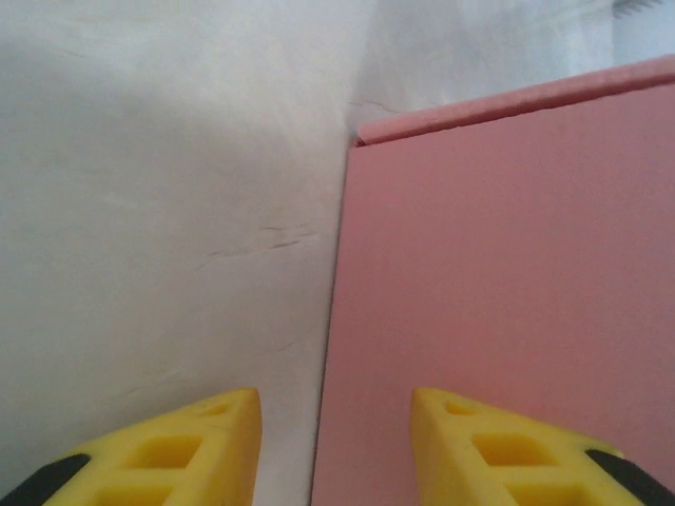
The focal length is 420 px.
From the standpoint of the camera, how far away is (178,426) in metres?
0.072

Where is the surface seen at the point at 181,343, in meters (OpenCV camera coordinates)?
(-0.032, 0.019, 0.089)

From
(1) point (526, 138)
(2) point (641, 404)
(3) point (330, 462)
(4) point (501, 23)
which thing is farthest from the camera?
(4) point (501, 23)

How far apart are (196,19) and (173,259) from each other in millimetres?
55

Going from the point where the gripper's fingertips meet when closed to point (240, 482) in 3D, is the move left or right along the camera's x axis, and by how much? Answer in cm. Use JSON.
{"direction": "left", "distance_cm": 1.8}

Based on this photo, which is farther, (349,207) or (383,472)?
(349,207)

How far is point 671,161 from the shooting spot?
0.245 feet

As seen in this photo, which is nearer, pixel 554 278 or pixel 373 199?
pixel 554 278

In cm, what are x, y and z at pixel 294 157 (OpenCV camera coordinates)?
(-1.0, -2.7, 11.5)

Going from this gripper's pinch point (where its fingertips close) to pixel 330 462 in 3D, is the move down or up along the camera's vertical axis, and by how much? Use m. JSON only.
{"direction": "down", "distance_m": 0.022}

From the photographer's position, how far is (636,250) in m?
0.076

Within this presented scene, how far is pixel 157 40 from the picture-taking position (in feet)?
0.284

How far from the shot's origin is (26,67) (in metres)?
0.069

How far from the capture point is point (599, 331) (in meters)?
0.077

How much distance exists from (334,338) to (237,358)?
3.1cm

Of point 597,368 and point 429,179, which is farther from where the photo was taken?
point 429,179

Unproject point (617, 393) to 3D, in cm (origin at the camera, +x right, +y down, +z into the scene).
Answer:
(5.1, 2.5, 7.3)

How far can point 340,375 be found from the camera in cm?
11.6

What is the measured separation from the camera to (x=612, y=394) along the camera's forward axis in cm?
7.4

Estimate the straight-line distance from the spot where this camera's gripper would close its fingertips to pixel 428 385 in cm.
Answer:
2.3

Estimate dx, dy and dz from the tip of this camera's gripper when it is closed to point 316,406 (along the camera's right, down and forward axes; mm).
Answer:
(-5, 9, 27)

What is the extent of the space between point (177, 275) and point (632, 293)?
89mm

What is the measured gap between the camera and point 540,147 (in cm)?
9.0

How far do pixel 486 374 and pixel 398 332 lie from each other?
2.4cm

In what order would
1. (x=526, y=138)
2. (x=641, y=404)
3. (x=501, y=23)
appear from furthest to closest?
(x=501, y=23) > (x=526, y=138) > (x=641, y=404)

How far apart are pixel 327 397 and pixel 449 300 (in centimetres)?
4.6
